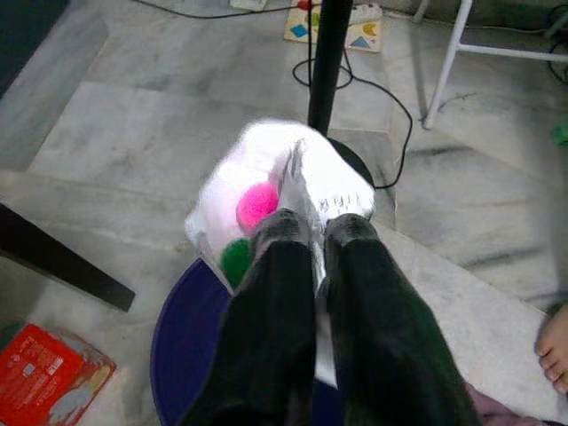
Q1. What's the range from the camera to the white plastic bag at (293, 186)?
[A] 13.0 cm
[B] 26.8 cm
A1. [A]

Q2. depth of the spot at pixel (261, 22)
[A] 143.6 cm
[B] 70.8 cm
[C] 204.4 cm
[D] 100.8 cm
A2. [D]

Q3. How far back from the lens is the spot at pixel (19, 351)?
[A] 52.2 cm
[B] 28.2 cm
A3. [A]

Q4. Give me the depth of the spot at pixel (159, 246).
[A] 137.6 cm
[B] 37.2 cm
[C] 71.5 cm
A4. [C]

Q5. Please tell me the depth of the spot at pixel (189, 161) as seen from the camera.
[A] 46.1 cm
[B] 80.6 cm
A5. [B]

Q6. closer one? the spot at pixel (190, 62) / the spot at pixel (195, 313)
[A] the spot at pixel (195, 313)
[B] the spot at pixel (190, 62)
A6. [A]

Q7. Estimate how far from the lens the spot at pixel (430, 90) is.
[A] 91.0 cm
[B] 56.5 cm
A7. [A]

